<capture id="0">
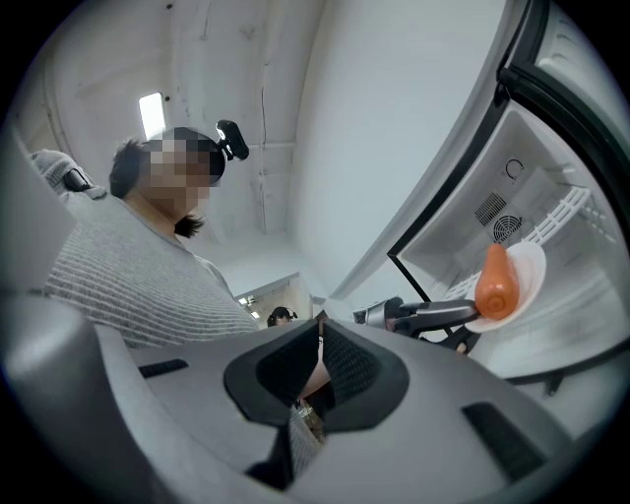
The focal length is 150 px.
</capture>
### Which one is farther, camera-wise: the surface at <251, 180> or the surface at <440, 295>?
the surface at <251, 180>

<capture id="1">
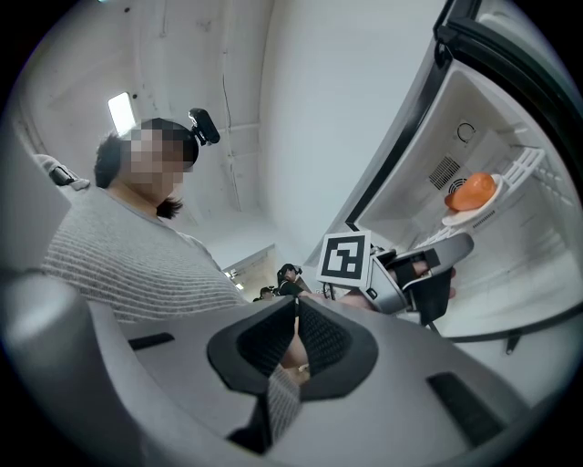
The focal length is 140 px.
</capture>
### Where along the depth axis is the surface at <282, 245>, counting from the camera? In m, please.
2.34 metres

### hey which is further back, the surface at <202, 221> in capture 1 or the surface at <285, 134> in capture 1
the surface at <202, 221> in capture 1

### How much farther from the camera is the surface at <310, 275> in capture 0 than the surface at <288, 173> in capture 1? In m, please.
0.80 metres

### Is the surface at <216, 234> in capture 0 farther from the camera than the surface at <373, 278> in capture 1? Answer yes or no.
yes

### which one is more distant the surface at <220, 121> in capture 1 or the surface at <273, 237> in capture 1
the surface at <273, 237> in capture 1

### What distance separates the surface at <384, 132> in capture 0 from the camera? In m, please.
0.77 metres

